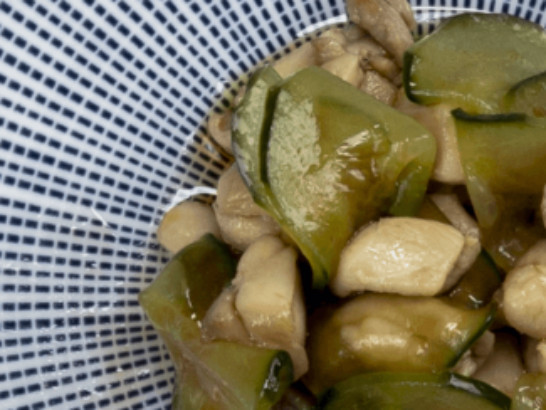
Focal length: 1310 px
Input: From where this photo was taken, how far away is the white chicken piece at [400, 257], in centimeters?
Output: 23.3 centimeters.
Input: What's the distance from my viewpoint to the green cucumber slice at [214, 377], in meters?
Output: 0.240 meters.
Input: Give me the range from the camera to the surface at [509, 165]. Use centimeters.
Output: 23.5 centimeters.
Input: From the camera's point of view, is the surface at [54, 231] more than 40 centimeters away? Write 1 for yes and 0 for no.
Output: 0
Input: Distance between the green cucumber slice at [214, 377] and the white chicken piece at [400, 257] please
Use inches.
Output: 1.6 inches.
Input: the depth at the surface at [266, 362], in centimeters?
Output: 23.4 centimeters.
